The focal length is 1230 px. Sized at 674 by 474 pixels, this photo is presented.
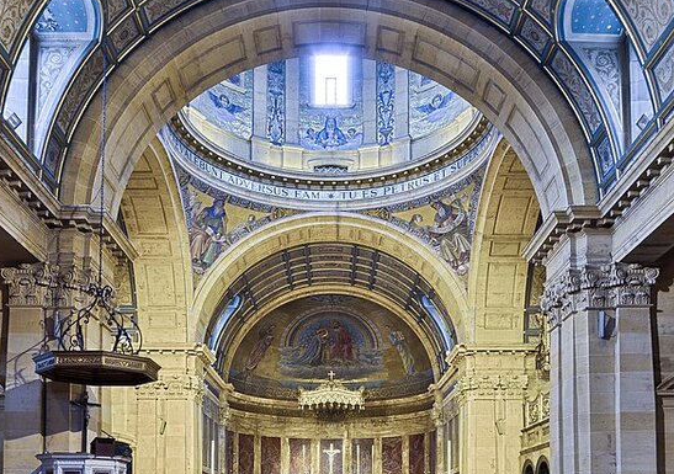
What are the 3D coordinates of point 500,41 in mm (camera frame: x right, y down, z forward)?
(3291, -3933, 24714)

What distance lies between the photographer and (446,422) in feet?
153

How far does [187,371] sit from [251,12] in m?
17.2

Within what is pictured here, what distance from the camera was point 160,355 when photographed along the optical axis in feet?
129

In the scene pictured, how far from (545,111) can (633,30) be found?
3.80 metres

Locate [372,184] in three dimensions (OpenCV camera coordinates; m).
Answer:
(1.22, -1.80, 41.78)

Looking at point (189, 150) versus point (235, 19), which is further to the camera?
point (189, 150)

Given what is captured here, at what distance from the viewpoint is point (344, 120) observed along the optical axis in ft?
146

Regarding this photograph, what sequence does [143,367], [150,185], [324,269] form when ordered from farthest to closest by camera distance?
[324,269] > [150,185] > [143,367]

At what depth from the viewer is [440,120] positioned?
4219 cm

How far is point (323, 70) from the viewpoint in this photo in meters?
45.4

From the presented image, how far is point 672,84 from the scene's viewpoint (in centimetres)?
2009

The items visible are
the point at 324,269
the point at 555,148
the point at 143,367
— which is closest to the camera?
the point at 143,367

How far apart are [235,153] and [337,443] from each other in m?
17.8

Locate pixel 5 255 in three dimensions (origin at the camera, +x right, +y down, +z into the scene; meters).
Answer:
(-6.14, 0.34, 22.71)

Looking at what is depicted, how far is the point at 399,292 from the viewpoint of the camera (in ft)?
158

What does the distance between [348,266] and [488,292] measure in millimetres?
8972

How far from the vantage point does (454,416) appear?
4431 cm

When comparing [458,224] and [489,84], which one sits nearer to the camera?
[489,84]

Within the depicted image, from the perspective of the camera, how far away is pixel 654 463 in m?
22.4

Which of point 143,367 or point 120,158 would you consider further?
point 120,158

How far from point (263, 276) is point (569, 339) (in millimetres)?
22933

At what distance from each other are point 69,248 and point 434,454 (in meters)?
29.4
